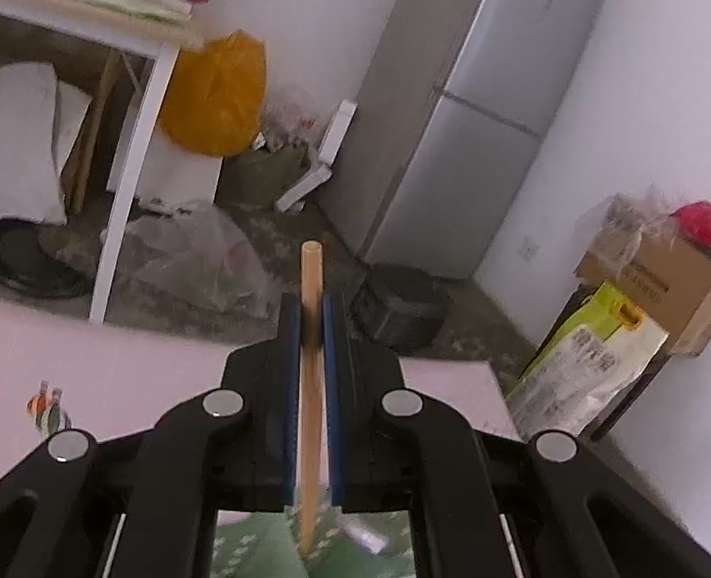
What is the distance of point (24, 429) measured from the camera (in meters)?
0.310

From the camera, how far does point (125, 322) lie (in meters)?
1.103

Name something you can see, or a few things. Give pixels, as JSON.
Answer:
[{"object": "wooden chopstick", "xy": [310, 399]}]

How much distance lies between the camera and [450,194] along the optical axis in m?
1.891

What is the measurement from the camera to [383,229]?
73.86 inches

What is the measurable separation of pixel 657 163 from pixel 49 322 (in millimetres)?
1859

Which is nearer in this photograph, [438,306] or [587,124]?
[438,306]

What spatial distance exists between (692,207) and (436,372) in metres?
1.047

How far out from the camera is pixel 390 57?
1.903 meters

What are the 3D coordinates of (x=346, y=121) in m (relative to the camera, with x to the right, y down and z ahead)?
(-0.034, -0.690, 1.976)

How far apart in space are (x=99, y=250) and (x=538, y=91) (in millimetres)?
1682

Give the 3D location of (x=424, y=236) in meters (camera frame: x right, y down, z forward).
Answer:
(0.278, -0.206, 1.976)

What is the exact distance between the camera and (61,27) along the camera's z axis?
587 mm

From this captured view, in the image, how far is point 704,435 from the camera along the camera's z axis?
129.2 centimetres

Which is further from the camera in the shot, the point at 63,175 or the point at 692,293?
the point at 63,175

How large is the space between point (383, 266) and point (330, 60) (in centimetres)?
99.8

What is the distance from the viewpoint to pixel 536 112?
1.820 metres

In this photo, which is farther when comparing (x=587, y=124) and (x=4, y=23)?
(x=587, y=124)
